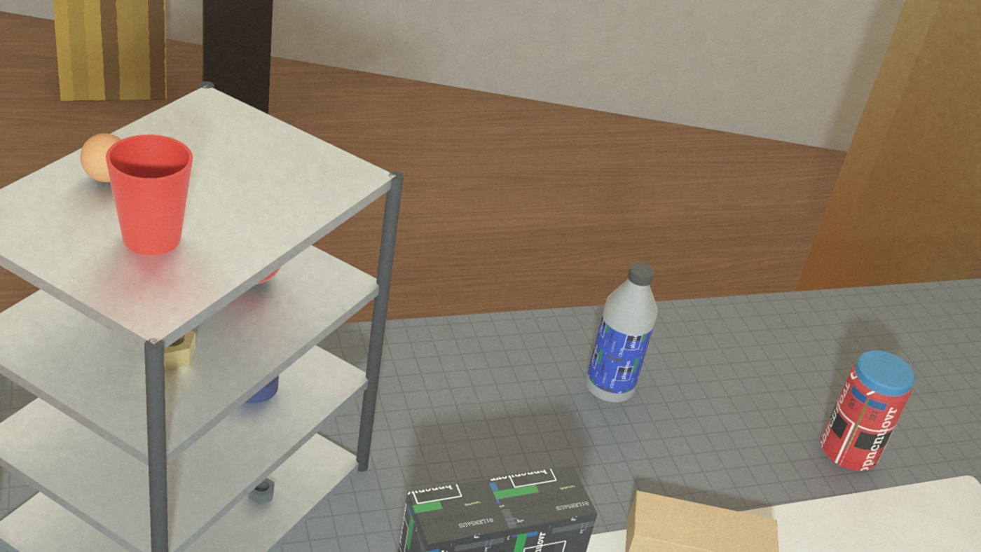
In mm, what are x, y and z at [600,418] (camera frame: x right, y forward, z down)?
(138, 1527, 178)

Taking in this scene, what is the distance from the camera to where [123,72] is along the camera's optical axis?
3.40 metres

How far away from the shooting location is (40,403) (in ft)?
3.99

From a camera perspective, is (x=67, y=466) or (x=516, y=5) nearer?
(x=67, y=466)

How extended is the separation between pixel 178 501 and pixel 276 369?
16.0 cm

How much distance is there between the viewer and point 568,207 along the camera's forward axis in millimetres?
3364

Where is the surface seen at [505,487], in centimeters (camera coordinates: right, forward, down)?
(1.4, 113.4, 19.6)

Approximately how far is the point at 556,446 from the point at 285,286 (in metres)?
0.43

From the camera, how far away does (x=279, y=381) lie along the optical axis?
129.2cm

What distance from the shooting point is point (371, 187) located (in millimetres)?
1140

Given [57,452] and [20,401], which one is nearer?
[57,452]

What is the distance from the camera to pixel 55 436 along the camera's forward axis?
3.890 feet

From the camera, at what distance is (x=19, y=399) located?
1.41m

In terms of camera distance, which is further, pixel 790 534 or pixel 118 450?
pixel 790 534

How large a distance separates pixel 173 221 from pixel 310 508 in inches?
17.69

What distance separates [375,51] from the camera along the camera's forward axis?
12.309 feet

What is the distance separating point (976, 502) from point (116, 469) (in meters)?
1.02
